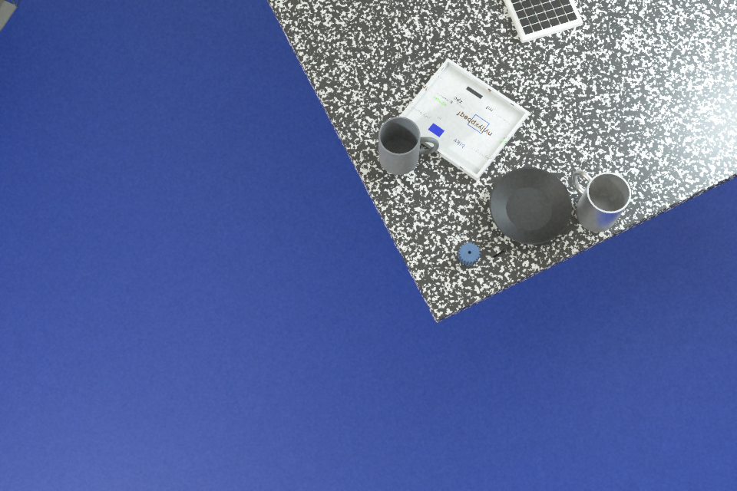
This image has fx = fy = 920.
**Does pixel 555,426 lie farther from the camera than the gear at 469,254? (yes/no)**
Yes

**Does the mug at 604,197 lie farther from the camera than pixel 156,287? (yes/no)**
No

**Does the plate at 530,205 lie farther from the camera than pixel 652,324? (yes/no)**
No

